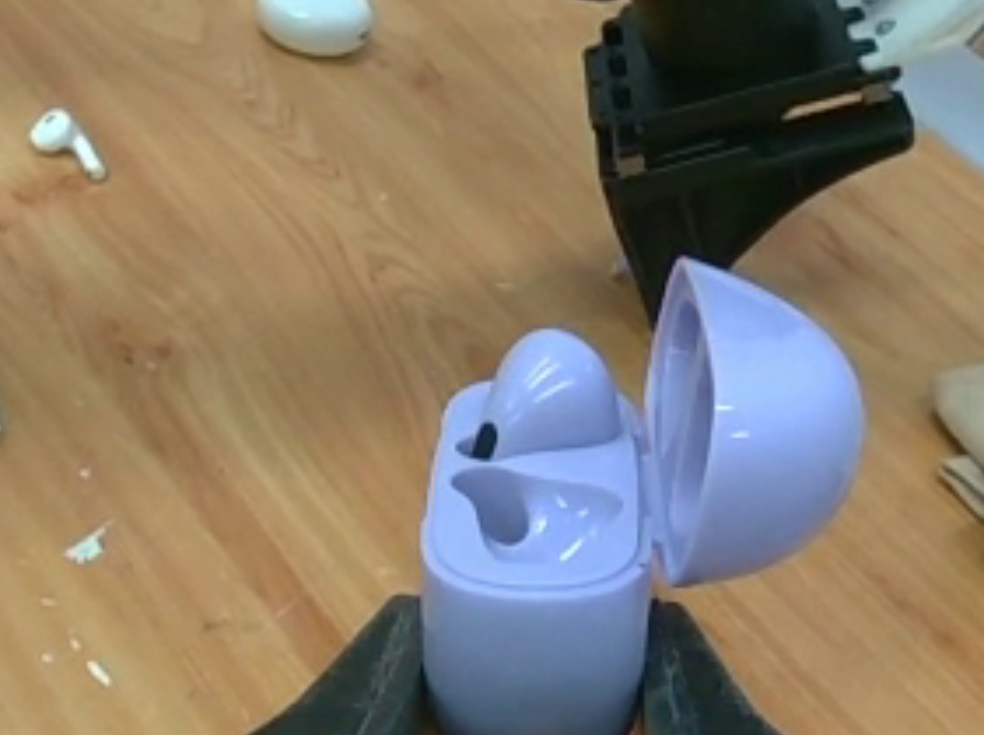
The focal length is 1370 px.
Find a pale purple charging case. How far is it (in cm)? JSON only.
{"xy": [730, 467], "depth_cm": 11.4}
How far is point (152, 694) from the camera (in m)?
0.341
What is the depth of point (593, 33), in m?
0.671
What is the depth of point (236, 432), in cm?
41.4
